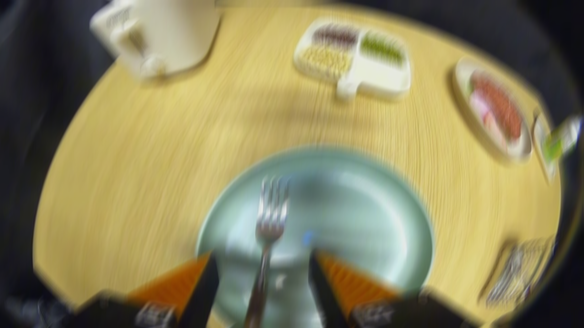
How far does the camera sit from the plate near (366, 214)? About 18.5 cm.
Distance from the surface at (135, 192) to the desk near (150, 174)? Somewhere around 3.2 cm.
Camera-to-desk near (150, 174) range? The desk near (150, 174) sits about 21.0 cm away.
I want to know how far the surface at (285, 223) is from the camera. Its depth is about 18.4 cm.
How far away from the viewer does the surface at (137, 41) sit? Estimated at 17.1 cm.
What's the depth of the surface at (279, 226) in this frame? Its depth is about 18.2 cm.
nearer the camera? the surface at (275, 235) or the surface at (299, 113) I'd say the surface at (275, 235).
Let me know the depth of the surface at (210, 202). That's 19.9 cm.
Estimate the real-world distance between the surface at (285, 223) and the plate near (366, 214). Straight line: 7.2 cm.
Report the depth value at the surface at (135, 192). Roughly 20.2 cm.
